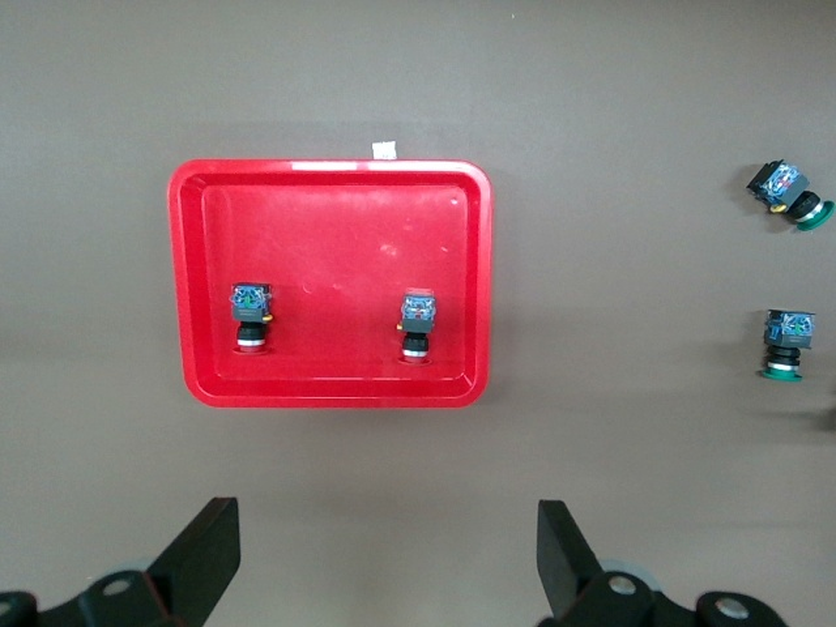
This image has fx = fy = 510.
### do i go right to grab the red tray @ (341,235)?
No.

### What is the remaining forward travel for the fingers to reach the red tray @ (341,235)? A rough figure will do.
39 centimetres.

